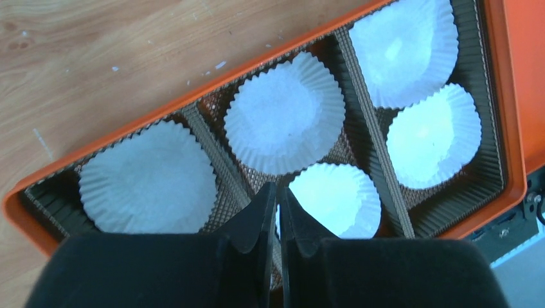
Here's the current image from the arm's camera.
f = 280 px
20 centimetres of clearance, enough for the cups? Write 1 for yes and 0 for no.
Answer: 1
